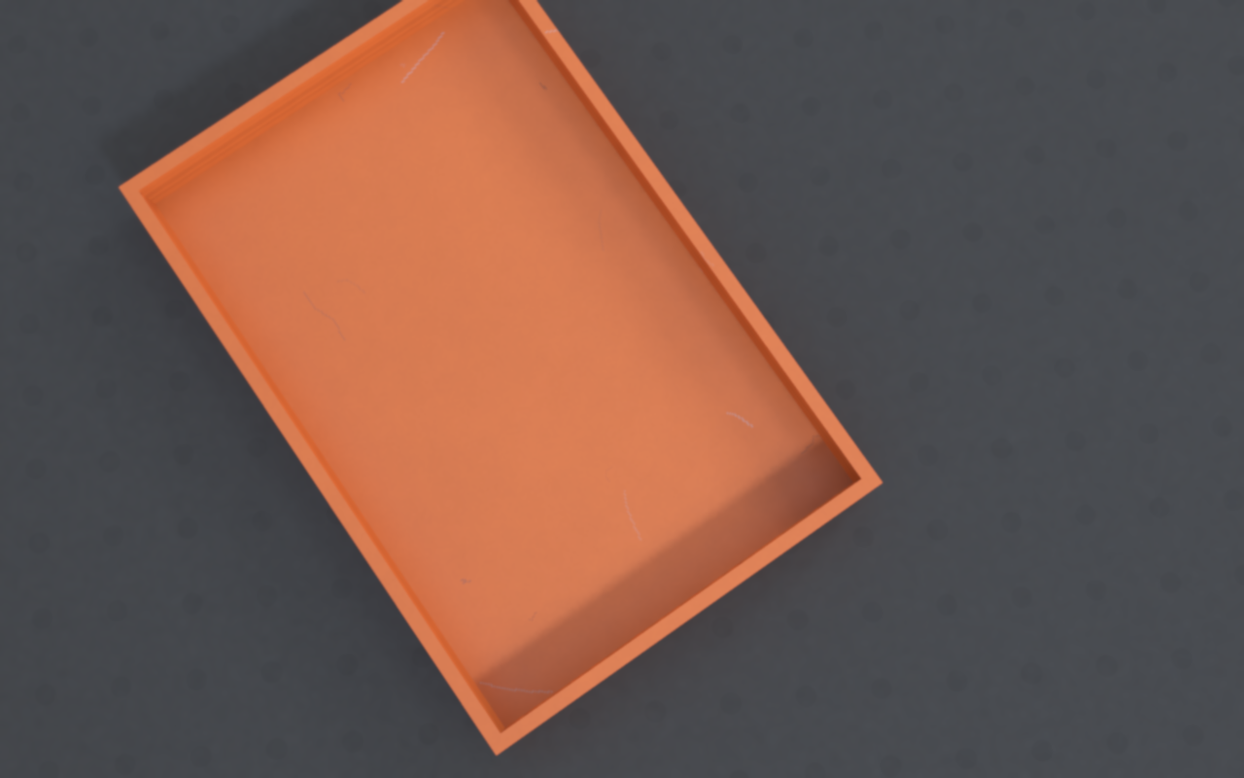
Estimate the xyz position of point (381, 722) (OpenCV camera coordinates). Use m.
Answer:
(-0.037, 0.051, 0.217)

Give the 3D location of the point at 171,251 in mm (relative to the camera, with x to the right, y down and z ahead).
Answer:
(-69, -21, 216)

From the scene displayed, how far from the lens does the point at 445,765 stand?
0.216m

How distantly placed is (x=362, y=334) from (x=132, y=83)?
57mm

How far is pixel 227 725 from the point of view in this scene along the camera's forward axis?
21.7 cm

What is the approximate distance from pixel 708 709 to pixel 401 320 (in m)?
0.077

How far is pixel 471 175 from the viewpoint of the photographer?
22.6cm

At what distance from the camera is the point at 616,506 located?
8.60 inches

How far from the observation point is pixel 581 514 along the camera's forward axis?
0.218 m

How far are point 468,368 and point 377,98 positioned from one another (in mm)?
46

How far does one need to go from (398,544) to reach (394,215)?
0.052 meters

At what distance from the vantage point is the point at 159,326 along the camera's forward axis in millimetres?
226

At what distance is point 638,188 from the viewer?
22.5cm

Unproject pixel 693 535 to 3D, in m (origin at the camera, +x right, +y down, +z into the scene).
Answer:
(0.011, 0.022, 0.218)

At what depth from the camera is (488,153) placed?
226mm

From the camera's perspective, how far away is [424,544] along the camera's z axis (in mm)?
218

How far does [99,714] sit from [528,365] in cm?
8.5

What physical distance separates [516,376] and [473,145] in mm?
38
